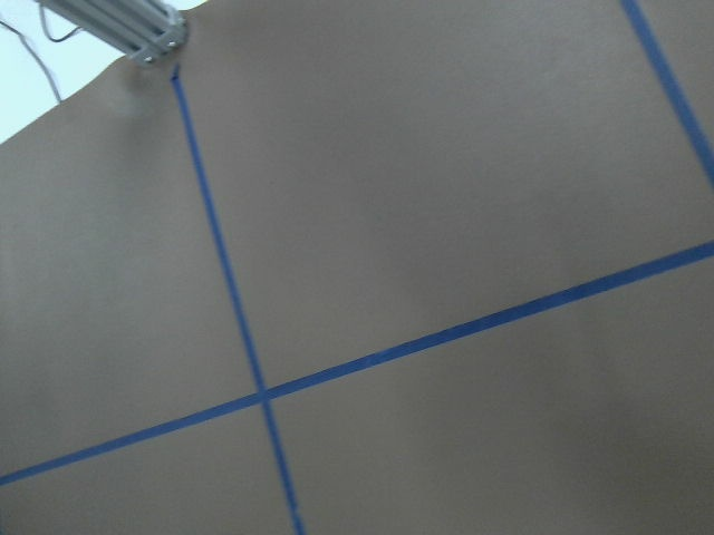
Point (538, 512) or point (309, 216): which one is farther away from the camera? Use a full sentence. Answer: Out of point (538, 512) and point (309, 216), the one further from the camera is point (309, 216).
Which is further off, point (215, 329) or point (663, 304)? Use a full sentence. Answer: Given point (215, 329) and point (663, 304), the farther one from the lens is point (215, 329).
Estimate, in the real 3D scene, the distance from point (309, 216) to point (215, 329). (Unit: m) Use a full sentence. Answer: A string stretched from point (309, 216) to point (215, 329) would measure 0.143 m.
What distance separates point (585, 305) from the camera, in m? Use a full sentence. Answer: From the look of it, point (585, 305) is 0.370 m from the camera.
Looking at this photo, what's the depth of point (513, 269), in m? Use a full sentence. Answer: The scene depth at point (513, 269) is 0.392 m.
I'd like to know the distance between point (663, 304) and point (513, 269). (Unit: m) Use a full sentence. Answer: The 3D distance between point (663, 304) and point (513, 269) comes to 0.102 m.
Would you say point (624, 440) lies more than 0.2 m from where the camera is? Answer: yes
